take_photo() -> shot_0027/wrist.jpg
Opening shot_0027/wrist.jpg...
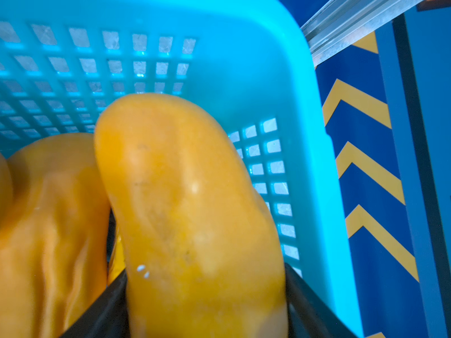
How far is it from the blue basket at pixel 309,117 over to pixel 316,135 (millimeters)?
9 mm.
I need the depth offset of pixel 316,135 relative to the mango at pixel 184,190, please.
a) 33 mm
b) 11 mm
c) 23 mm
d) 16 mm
a
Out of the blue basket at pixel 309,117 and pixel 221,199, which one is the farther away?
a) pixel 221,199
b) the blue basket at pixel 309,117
b
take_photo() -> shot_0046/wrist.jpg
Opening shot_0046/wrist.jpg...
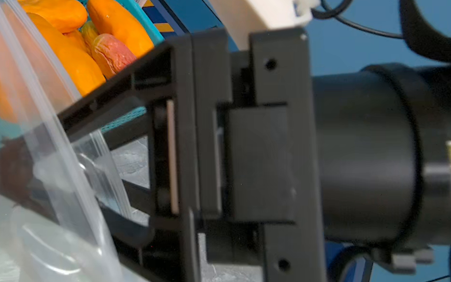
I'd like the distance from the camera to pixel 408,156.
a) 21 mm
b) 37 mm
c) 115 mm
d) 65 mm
c
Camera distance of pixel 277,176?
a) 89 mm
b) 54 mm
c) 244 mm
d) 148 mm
a
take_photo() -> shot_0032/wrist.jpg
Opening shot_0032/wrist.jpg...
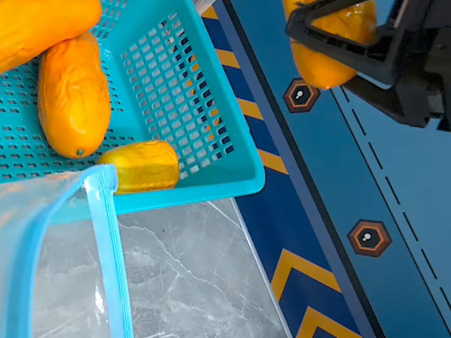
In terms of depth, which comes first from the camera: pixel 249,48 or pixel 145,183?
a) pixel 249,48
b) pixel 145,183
b
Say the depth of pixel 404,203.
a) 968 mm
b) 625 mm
b
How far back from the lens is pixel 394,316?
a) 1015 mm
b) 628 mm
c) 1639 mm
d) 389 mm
b
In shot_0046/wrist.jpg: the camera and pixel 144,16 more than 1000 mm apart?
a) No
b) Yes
a
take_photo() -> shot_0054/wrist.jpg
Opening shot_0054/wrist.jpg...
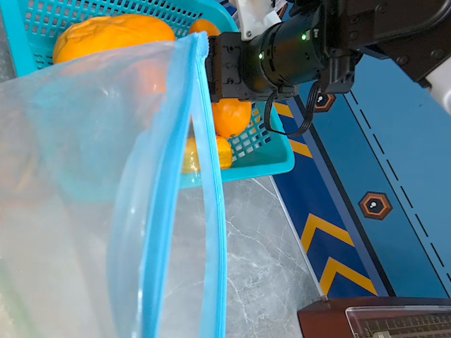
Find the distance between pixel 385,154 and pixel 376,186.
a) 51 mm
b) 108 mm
a
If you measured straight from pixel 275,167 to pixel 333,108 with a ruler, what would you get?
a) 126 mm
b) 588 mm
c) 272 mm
c
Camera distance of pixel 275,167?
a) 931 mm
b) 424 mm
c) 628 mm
b
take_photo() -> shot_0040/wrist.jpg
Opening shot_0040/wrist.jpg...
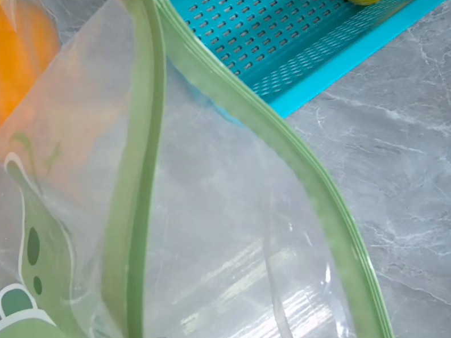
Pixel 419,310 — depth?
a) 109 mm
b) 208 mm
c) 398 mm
c
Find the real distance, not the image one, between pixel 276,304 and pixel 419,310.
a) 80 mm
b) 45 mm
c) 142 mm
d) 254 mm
c
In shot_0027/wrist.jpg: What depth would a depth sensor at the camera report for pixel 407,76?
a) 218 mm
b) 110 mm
a
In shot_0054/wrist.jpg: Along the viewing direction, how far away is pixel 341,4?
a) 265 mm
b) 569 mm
a
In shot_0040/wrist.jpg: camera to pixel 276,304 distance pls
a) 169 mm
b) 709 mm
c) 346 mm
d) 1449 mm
c
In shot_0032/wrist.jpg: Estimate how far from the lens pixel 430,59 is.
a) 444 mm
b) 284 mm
b
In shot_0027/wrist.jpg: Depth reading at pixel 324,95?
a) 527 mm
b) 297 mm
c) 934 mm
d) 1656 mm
b
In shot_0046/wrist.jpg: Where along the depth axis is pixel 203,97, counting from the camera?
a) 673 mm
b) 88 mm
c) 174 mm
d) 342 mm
b
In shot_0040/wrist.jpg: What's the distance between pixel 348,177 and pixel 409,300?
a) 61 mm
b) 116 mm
b
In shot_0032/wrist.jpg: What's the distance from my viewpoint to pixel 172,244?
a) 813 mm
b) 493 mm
b
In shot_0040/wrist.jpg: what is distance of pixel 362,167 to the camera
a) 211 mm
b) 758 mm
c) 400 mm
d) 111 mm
c
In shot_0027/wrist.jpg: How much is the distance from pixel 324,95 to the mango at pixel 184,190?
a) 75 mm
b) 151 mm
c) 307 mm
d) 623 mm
c
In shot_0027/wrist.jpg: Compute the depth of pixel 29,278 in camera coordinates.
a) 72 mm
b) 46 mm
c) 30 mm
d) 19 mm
a
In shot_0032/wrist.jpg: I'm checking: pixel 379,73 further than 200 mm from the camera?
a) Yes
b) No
a
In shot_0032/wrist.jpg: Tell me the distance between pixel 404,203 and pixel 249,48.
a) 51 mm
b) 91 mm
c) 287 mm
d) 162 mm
c
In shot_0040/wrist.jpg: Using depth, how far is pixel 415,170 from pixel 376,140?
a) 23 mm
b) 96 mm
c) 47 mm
c
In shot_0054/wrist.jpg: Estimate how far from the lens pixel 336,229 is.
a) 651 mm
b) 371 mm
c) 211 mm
a
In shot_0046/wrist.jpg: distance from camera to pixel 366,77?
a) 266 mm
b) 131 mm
b
